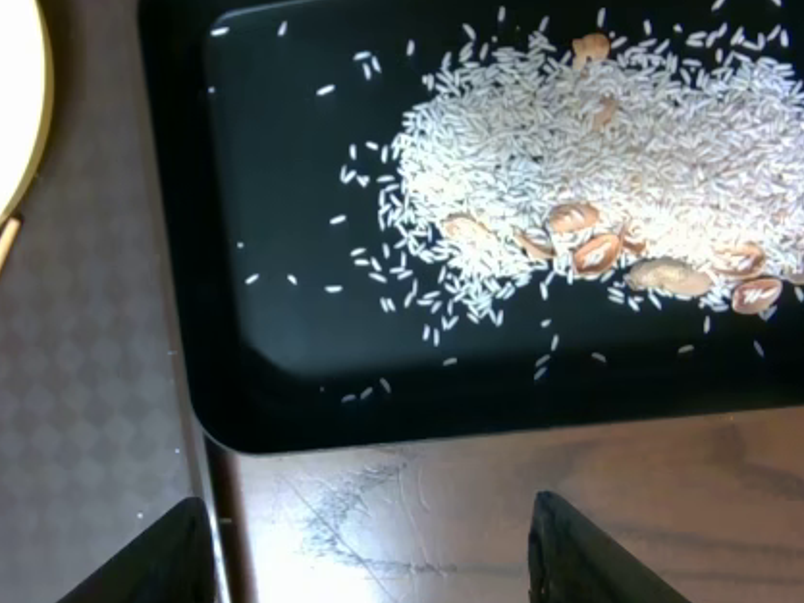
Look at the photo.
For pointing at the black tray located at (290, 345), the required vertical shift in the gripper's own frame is down.
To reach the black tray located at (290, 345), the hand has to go left.
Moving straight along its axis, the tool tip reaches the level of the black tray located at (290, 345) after 6 inches.
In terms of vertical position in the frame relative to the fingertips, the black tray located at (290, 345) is further up.
